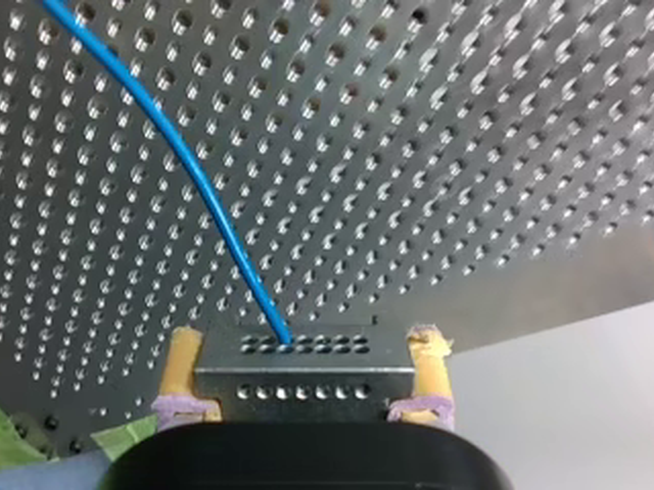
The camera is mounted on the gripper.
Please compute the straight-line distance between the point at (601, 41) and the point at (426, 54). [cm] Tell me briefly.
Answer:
Estimated: 8 cm.
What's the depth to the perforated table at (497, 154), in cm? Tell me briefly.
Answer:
33 cm.
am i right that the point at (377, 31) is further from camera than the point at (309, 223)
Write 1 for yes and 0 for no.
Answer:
0
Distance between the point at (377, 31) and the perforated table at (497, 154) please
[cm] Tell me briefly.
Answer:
Roughly 9 cm.
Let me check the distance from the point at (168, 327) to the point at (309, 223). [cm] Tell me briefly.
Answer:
Straight line: 12 cm.
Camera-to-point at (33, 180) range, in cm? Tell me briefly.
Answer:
Looks like 33 cm.
